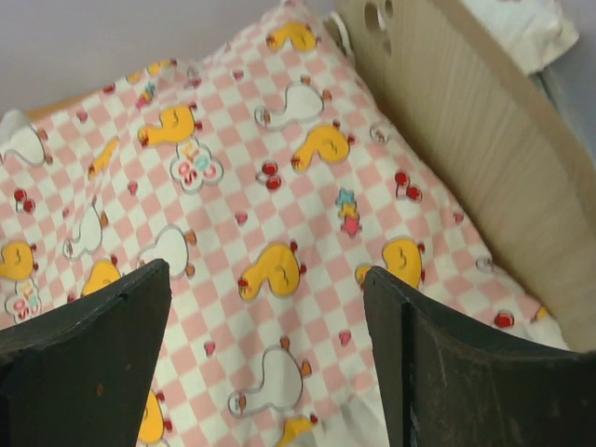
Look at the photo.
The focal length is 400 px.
Would nudging the camera rightward bring the headboard at pixel [481, 126] closer to the middle of the view? -> Yes
If the photo were mistakenly rotated 180 degrees and then flipped top-to-bottom, which side of centre would the headboard at pixel [481, 126] be on, left or right? -> Left
